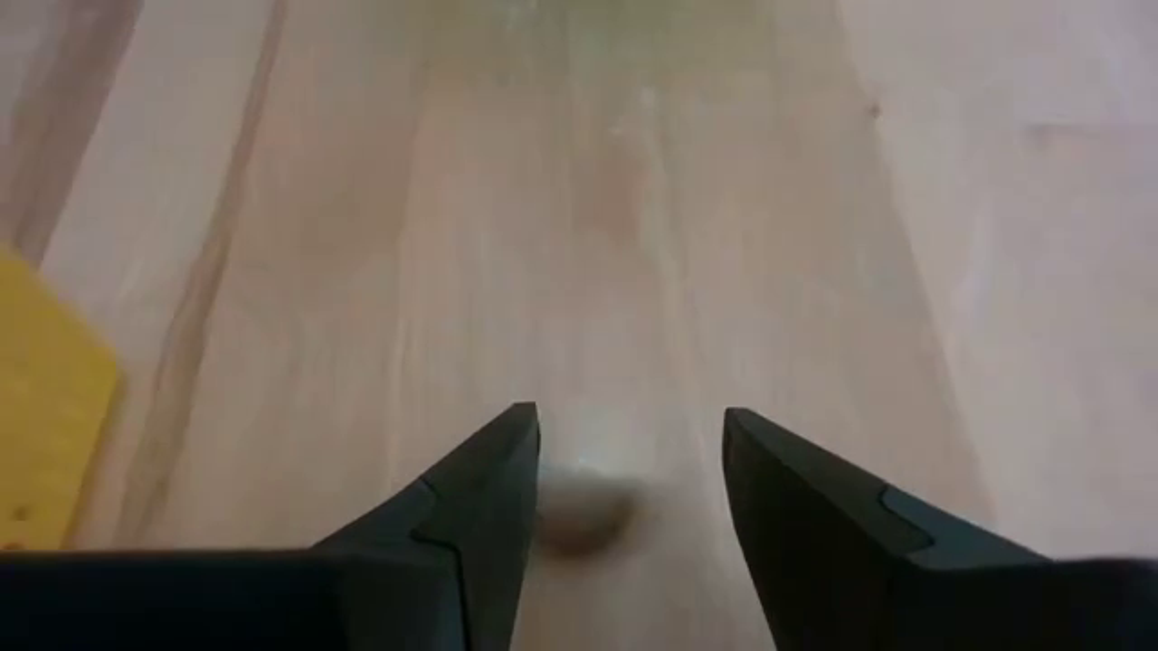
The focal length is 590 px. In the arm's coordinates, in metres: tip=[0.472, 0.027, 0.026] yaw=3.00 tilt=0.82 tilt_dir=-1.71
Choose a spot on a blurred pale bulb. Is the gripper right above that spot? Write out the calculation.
Blurred pale bulb: at (583, 509)
Spot straight below the gripper: (627, 466)
Offset right in the picture ≈ -0.010 m
Offset up in the picture ≈ -0.009 m
Picture right, in the arm's axes = (cos(yaw), sin(yaw)) = (cos(3.00), sin(3.00)) = (-0.990, 0.141)
Picture up, in the arm's axes = (-sin(yaw), cos(yaw)) = (-0.141, -0.990)
Move = offset right · picture right + offset up · picture up = -0.010 · (-0.990, 0.141) + (-0.009) · (-0.141, -0.990) = (0.011, 0.007) m
Target = tip + move = (0.472, 0.027) + (0.011, 0.007) = (0.483, 0.034) m
Distance to move = √(0.011² + 0.007²) = 0.013 m
Lined up (within 0.02 m)? 0.013 < 0.02, so yes
